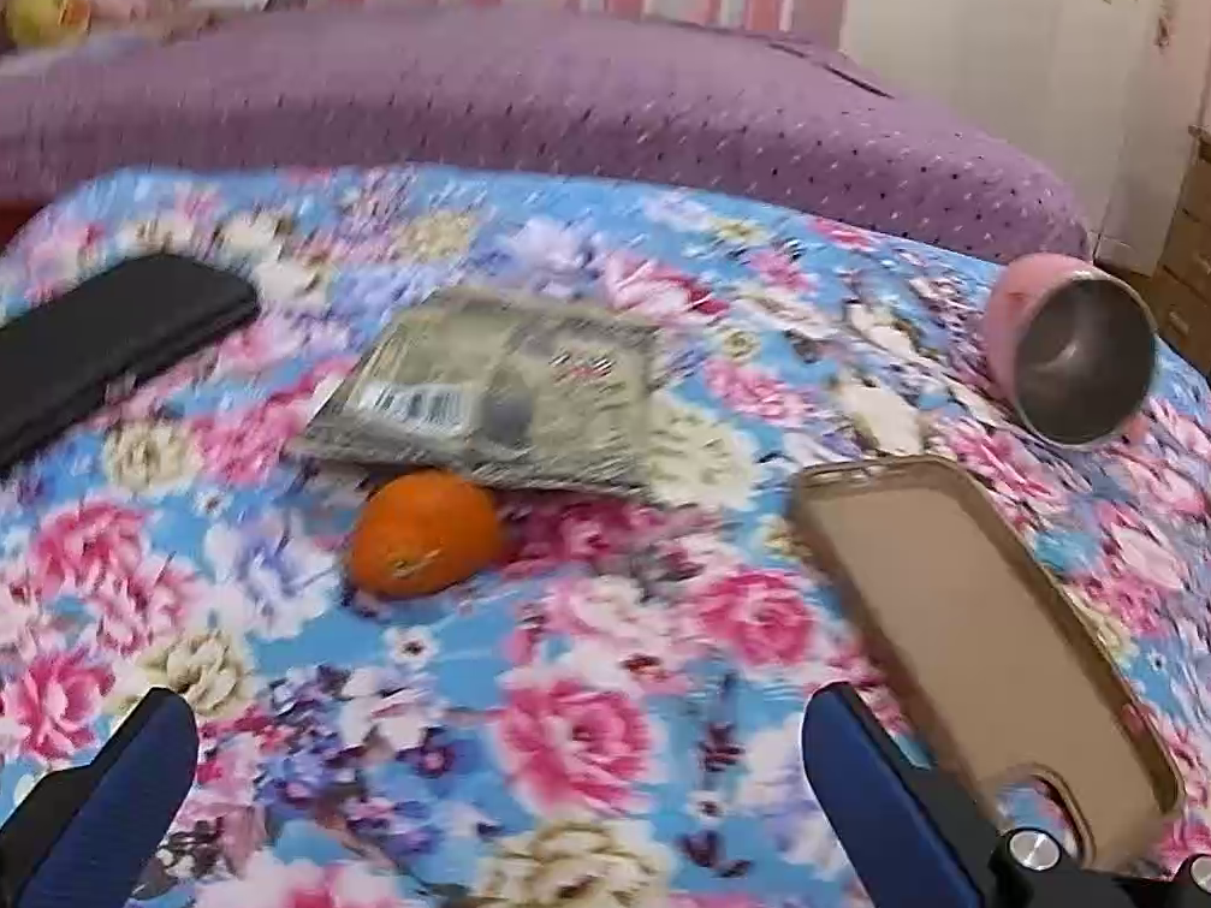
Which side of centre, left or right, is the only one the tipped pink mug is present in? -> right
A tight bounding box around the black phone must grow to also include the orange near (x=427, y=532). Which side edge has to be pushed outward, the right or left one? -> right
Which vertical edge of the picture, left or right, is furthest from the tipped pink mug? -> left
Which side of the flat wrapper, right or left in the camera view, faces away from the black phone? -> right
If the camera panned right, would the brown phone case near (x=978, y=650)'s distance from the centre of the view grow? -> no
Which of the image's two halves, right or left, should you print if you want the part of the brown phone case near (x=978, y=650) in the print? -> right
